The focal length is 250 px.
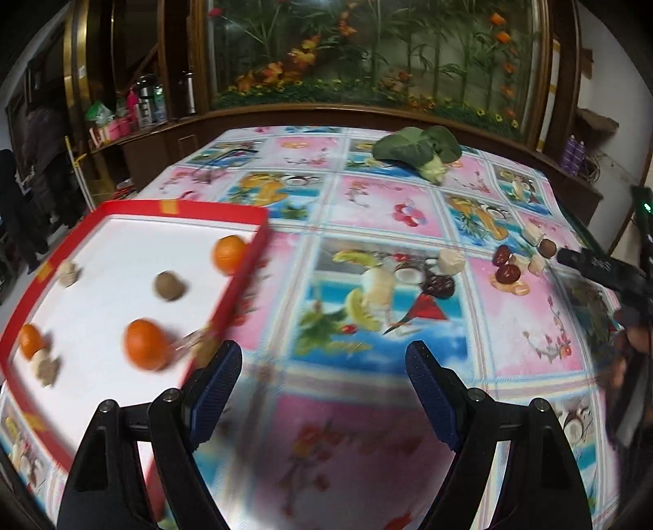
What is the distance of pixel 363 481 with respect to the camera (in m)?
0.097

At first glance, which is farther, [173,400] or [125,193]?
[125,193]

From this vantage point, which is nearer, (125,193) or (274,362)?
(274,362)

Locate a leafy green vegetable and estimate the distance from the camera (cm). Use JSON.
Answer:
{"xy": [416, 149], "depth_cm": 32.2}

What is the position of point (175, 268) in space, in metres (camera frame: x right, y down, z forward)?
(-0.129, -0.006, 0.192)

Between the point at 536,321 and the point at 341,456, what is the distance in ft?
0.646

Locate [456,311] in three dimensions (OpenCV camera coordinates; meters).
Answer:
(0.102, 0.027, 0.174)

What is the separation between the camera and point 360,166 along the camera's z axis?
1.194ft

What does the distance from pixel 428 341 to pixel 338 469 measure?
0.101 m

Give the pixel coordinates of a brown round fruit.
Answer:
(547, 248)

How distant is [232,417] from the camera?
0.397 ft

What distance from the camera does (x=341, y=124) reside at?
101.5cm

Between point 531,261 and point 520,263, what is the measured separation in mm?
29

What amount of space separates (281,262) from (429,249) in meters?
0.137

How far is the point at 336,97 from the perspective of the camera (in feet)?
3.238

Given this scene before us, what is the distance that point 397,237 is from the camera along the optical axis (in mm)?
235

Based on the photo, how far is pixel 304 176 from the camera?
331mm

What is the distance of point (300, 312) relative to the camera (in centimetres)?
17.5

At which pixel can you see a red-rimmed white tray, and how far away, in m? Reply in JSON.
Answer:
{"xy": [186, 210], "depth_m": 0.229}

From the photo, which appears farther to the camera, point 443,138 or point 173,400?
point 443,138
